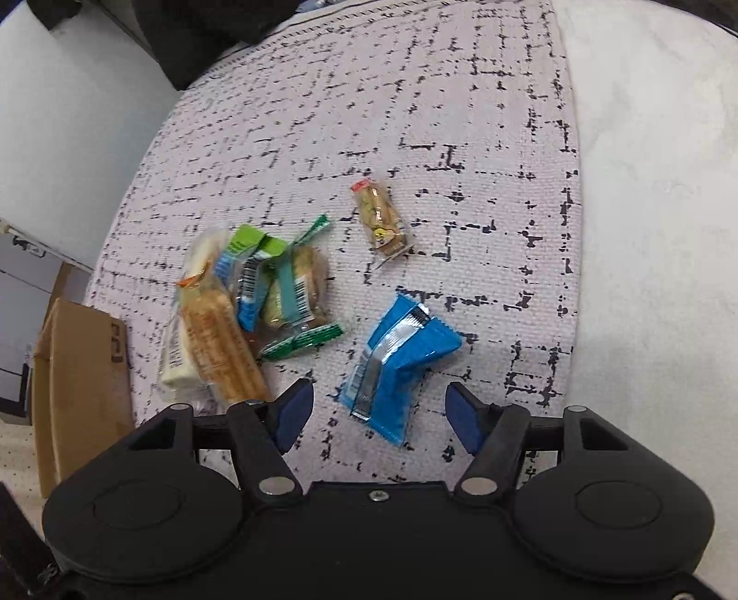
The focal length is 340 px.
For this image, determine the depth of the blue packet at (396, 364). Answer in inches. 5.9 inches
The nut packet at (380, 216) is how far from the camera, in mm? 181 millimetres
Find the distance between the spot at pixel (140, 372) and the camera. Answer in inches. 11.3 inches
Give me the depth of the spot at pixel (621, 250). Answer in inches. 5.7 inches
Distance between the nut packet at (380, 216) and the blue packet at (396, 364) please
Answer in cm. 8.0 centimetres
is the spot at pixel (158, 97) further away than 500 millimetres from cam yes
